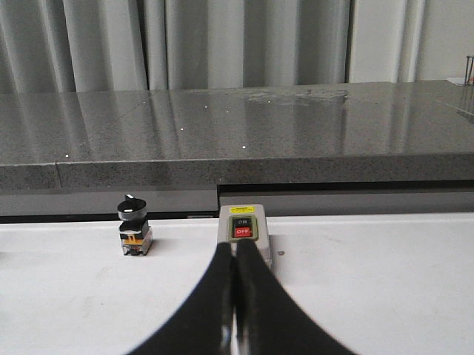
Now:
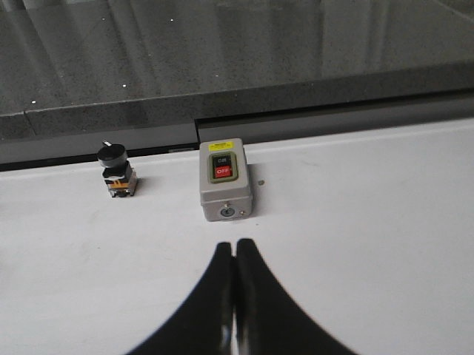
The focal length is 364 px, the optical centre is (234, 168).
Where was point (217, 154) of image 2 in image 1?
[238, 216]
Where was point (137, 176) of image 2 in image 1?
[152, 236]
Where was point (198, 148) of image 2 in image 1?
[217, 214]
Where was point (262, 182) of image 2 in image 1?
[282, 252]
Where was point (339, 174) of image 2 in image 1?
[365, 253]
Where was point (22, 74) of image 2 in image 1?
[61, 135]
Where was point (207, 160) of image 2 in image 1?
[227, 221]
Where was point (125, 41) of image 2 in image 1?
[161, 118]
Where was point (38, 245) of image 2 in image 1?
[38, 293]
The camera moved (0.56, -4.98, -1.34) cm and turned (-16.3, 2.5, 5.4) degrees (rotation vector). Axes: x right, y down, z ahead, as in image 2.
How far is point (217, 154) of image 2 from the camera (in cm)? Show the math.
In image 1: (238, 216)
Lens distortion: small
Corrected for the turn = (238, 216) rotated by (16.3, -2.5, -5.4) degrees = (222, 112)
Shift in y = 112 − 154 = -42 px
Pixels from centre = 112 − 168 = -56 px
Depth = (focal length × move down − pixels from centre × move ahead) / shift = (364 × (-4.98) − (-56) × (-1.34)) / (-42) = (-1812.72 − 75.04) / (-42) = -1887.76 / (-42) = 44.9 cm
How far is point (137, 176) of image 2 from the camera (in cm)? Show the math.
In image 1: (152, 236)
Lens distortion: small
Corrected for the turn = (152, 236) rotated by (16.3, -2.5, -5.4) degrees = (138, 140)
Shift in y = 140 − 176 = -36 px
Pixels from centre = 140 − 168 = -28 px
Depth = (focal length × move down − pixels from centre × move ahead) / shift = (364 × (-4.98) − (-28) × (-1.34)) / (-36) = (-1812.72 − 37.52) / (-36) = -1850.24 / (-36) = 51.4 cm
